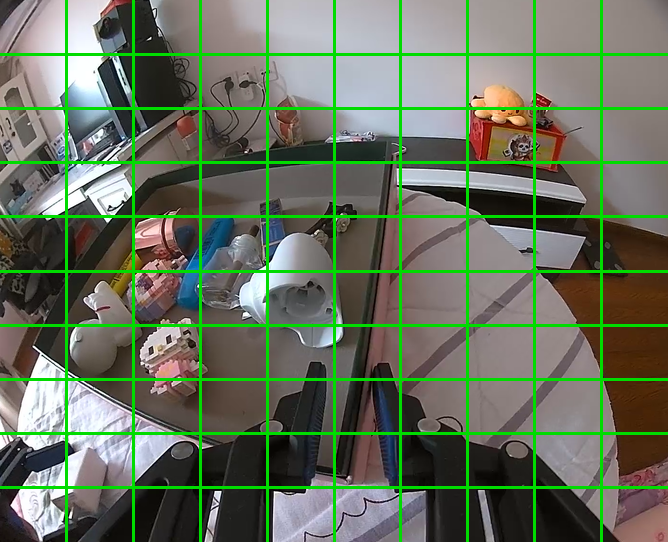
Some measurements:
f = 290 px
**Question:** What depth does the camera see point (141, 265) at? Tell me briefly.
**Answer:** About 254 millimetres.

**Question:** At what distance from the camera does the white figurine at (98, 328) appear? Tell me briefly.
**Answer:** Somewhere near 165 millimetres.

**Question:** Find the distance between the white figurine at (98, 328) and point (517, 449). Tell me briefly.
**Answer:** Estimated: 251 millimetres.

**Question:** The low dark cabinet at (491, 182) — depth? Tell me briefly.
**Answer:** Maybe 785 millimetres.

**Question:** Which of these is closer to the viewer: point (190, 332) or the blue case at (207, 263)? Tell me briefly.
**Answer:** Point (190, 332) is in front.

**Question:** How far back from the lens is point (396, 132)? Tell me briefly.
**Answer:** Somewhere near 1073 millimetres.

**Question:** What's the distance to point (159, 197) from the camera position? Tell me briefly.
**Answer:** The camera is 300 millimetres from point (159, 197).

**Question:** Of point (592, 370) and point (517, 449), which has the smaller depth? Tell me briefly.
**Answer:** The closer one is point (517, 449).

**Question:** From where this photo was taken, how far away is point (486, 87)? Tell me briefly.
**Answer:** Close to 832 millimetres.

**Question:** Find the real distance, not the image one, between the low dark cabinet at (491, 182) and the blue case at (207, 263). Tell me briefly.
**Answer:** Roughly 854 millimetres in a straight line.

